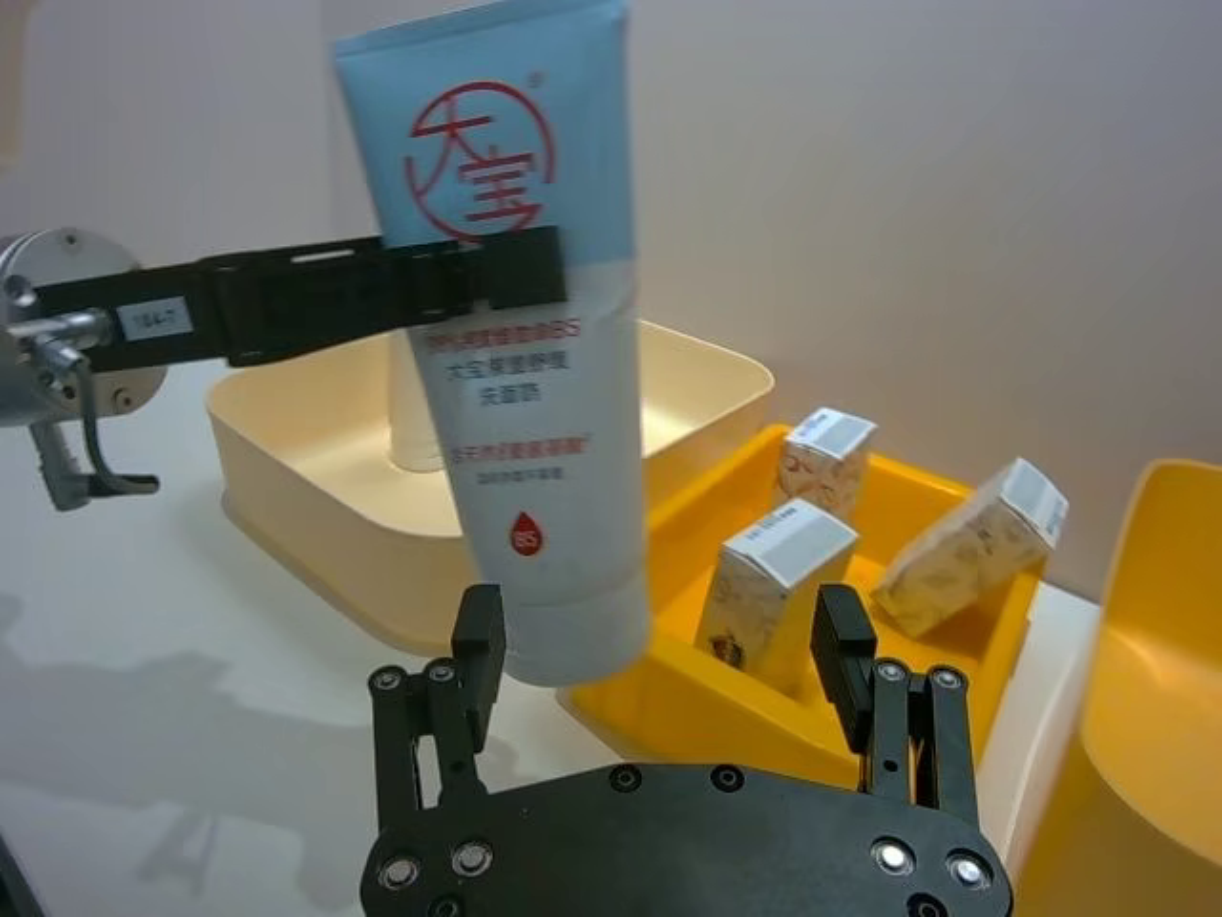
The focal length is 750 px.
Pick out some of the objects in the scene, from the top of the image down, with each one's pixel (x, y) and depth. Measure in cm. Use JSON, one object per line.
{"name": "cream cylindrical bottle", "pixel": [508, 115], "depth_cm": 17.4}
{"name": "beige plastic bin", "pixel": [302, 444], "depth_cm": 53.5}
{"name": "yellow plastic container", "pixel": [676, 703], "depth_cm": 31.2}
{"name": "yellow plastic container", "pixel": [1131, 826], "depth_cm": 19.9}

